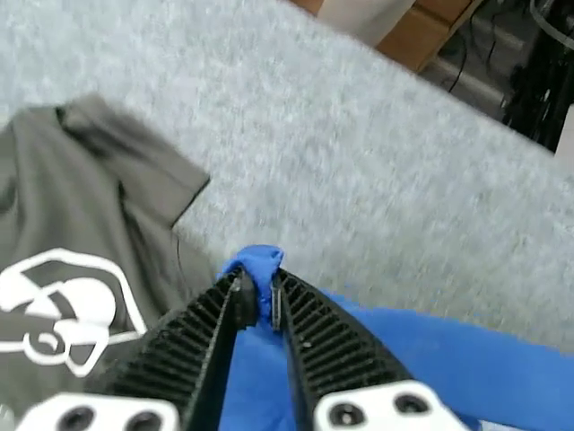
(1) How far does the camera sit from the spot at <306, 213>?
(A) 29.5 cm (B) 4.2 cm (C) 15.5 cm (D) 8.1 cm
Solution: A
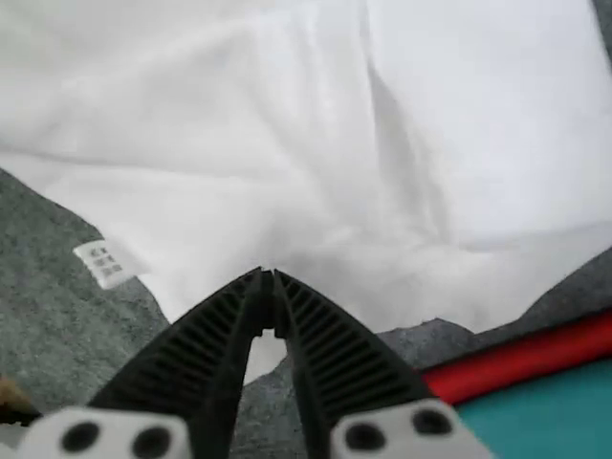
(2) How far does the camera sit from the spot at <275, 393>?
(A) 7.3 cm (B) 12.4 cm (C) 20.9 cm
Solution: C
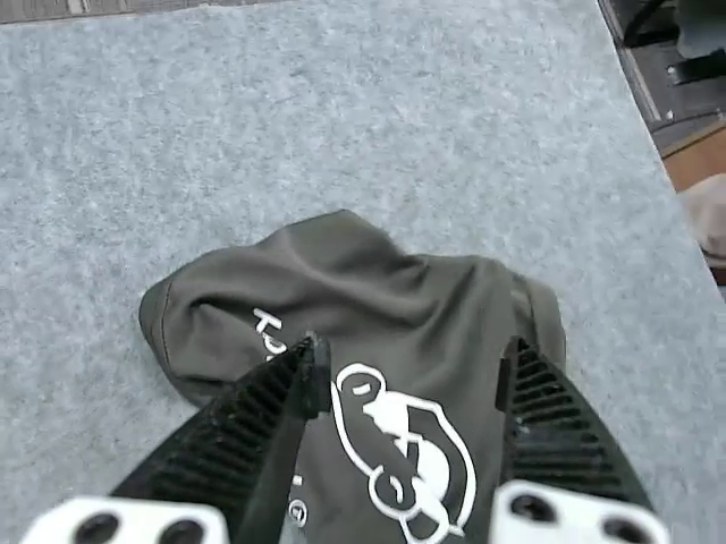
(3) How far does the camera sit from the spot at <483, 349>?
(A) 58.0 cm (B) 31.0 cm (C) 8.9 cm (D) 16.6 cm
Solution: B
